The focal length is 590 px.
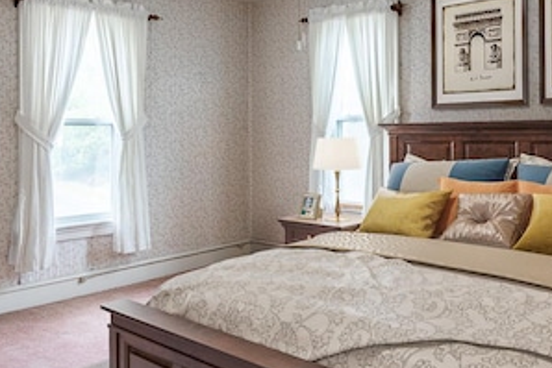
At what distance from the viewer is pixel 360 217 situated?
15.6 feet

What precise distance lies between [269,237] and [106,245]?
1.54 metres

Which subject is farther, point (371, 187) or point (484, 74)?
point (371, 187)

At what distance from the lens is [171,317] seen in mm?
2644

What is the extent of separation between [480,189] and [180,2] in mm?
3447

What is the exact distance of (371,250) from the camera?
9.64 feet

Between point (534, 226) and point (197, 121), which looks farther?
point (197, 121)

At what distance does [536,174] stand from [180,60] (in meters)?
3.45

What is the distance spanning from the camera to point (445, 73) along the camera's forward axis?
172 inches

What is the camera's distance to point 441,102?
4411 millimetres

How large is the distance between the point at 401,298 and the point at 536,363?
0.63 meters

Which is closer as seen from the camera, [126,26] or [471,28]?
[471,28]

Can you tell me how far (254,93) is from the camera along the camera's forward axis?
6040mm

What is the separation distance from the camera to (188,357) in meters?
2.44

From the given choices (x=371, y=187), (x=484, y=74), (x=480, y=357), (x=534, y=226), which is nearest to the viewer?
(x=480, y=357)

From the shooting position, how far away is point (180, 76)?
5.56m

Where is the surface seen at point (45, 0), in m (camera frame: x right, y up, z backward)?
(-1.70, 1.40, -4.66)

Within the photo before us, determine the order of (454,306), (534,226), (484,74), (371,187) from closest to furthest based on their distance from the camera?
(454,306)
(534,226)
(484,74)
(371,187)

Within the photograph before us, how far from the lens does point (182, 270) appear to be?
5.73 meters

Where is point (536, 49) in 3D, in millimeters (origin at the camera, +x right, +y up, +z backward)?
(1812, 941, -3825)

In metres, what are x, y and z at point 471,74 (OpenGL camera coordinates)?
(1.47, 0.82, -4.21)

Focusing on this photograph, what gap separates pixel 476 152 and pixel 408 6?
1.38 meters

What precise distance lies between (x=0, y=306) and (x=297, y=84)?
9.69 ft
